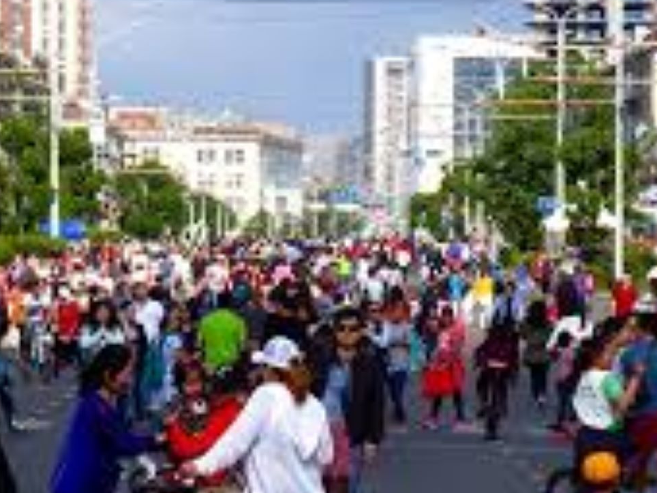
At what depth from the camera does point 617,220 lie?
79.6 m

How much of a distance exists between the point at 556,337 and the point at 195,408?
2063 cm

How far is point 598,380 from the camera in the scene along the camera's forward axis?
2230cm

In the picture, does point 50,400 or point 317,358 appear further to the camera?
point 50,400

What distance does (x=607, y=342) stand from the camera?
23467 mm

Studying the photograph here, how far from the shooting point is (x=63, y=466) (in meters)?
16.6

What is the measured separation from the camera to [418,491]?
29.5 metres

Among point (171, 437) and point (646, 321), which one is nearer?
point (171, 437)

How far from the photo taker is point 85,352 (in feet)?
121

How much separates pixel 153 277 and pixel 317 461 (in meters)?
52.2

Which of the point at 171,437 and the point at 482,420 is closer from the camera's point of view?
the point at 171,437

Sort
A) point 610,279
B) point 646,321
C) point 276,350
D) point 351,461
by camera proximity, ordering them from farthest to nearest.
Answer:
point 610,279 → point 646,321 → point 351,461 → point 276,350

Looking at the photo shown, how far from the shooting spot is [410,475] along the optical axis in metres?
31.6

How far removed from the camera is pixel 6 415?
39.1 metres

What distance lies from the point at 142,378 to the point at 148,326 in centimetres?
308

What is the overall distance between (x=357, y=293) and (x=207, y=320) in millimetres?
33074

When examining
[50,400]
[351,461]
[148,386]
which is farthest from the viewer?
[50,400]

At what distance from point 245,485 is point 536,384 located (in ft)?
93.3

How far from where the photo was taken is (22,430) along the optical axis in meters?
38.7

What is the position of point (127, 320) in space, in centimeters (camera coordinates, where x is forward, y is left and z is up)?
(4143, 254, -93)

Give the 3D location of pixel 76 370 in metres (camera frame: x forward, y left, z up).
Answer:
(53.38, 4.09, -2.01)

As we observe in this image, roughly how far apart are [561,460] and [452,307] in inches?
749

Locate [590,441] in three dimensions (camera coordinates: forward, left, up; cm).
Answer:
(2205, -176, -131)
